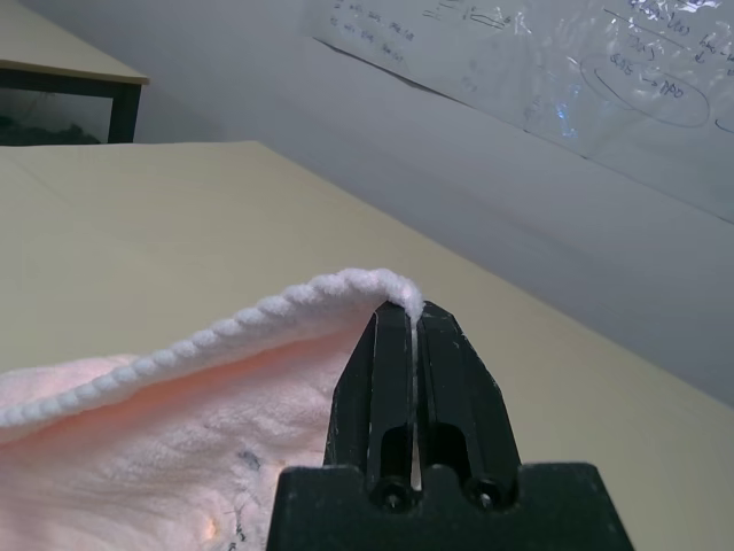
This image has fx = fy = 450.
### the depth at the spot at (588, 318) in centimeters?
120

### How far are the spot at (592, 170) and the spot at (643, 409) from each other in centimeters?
64

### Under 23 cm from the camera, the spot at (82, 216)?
no

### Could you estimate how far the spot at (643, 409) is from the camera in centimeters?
70

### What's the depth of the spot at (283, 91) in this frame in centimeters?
150

